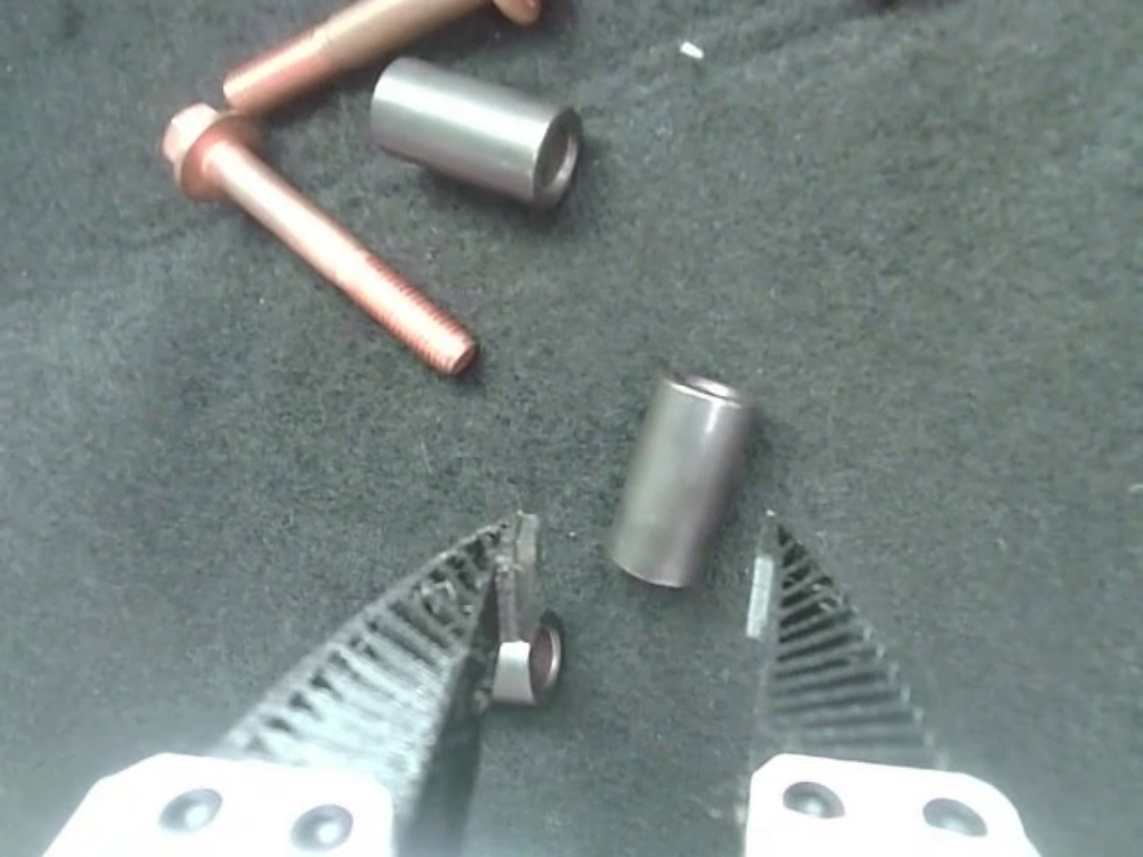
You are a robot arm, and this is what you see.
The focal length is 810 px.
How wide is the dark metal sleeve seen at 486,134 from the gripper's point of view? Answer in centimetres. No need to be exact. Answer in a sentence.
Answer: The width of the dark metal sleeve seen at 486,134 is 2 cm.
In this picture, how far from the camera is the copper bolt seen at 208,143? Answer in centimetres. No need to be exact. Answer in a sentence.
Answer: The z-distance from the camera to the copper bolt seen at 208,143 is 18 cm.
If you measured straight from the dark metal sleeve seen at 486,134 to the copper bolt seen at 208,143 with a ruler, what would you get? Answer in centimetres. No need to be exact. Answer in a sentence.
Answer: The distance from the dark metal sleeve seen at 486,134 to the copper bolt seen at 208,143 is 7 cm.
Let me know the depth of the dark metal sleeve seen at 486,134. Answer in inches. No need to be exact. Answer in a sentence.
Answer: Measured from the camera, the dark metal sleeve seen at 486,134 is 6 in away.
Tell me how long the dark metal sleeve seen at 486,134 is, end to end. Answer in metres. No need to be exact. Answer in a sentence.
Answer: The actual length of the dark metal sleeve seen at 486,134 is close to 0.04 m.
